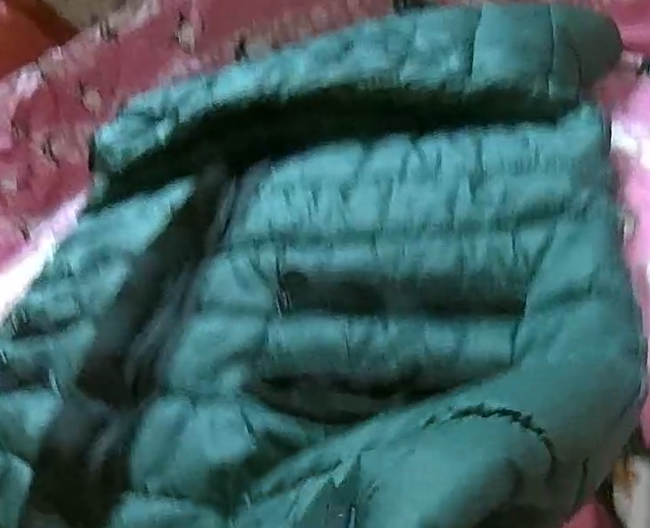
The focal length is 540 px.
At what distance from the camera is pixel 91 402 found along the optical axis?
0.259m

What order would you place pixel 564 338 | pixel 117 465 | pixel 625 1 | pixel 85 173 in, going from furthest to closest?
pixel 85 173 > pixel 625 1 > pixel 117 465 > pixel 564 338

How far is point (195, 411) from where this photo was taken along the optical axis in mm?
222

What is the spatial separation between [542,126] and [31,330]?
368 millimetres

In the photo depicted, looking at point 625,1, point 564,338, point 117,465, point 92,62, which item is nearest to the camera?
point 564,338

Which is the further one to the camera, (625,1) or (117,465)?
(625,1)

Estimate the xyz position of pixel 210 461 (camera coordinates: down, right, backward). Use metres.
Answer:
(0.076, -0.046, -0.201)

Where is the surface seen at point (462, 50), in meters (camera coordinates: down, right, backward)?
(-0.141, 0.084, -0.325)

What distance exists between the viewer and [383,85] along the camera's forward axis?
320 mm

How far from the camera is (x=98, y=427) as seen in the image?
0.819 ft

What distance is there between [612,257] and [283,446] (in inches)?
5.65

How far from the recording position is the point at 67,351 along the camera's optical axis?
0.296 m

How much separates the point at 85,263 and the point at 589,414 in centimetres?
36.5

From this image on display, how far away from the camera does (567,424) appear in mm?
111

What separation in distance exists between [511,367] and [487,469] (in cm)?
8.5

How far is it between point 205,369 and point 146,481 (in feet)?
0.184

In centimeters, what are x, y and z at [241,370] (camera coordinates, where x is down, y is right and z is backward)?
(4.5, -3.6, -22.9)

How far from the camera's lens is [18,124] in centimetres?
69.6

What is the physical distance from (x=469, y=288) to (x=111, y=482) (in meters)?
0.180

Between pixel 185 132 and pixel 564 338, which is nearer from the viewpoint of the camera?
pixel 564 338

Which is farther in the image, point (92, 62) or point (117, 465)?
point (92, 62)

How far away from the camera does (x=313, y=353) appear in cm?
21.9

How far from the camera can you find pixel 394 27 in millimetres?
401
